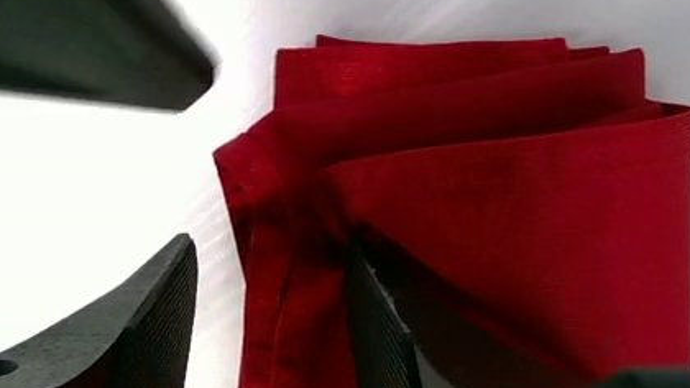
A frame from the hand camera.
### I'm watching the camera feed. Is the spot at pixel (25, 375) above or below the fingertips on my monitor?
below

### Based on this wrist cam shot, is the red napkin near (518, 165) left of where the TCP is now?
nope

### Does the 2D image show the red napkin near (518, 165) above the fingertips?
yep

